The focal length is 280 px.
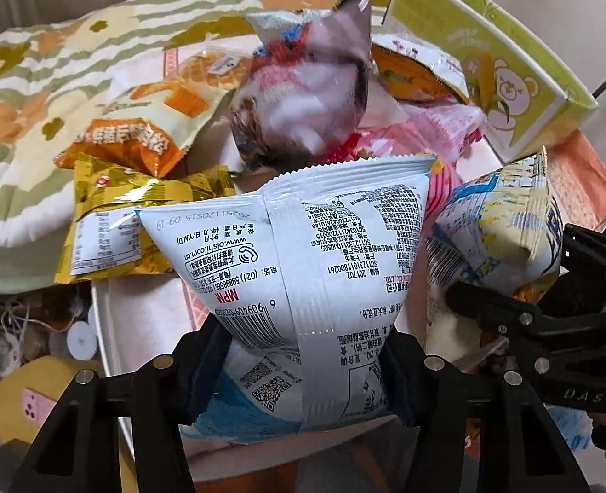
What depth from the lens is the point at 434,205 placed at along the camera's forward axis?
0.516ft

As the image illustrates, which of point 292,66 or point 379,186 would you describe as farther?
point 292,66

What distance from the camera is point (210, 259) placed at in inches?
3.34

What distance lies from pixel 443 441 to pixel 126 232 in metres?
0.157

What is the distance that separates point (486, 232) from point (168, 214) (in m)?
0.122

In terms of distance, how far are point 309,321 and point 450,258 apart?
9.4 cm

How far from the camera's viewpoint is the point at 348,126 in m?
0.150

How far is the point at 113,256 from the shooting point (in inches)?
4.91

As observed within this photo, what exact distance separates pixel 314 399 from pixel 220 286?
0.046 m

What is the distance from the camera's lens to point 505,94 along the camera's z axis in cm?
22.3

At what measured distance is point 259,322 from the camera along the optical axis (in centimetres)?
8.1

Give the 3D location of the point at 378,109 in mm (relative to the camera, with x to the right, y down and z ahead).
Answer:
(69, -125, 231)

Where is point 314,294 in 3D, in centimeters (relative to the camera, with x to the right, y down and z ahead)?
(0.3, 1.4, 7.9)

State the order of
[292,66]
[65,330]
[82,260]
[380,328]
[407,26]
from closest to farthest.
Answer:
[380,328] < [82,260] < [292,66] < [407,26] < [65,330]

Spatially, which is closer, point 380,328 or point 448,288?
point 380,328

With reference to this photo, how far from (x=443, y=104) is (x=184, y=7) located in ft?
3.115

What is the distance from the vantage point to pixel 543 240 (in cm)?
7.9

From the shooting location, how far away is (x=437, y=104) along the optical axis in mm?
238

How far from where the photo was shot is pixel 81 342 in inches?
26.76

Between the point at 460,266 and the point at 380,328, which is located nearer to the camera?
the point at 380,328

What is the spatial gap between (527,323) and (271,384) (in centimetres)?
11.1

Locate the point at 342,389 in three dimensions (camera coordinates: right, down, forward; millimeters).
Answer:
(12, 44, 80)

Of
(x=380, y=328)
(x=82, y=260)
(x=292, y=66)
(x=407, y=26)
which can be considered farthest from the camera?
(x=407, y=26)
